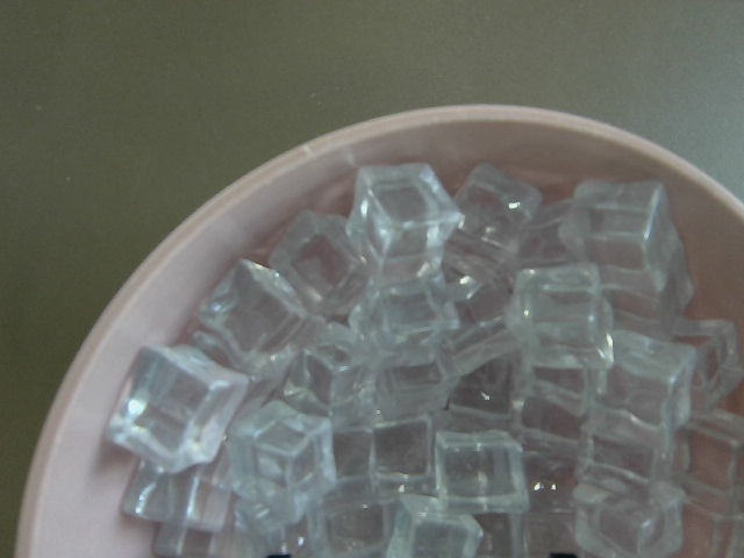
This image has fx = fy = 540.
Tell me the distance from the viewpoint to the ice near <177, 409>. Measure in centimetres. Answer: 12.5 cm.
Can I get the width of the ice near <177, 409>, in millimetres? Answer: 25 mm.
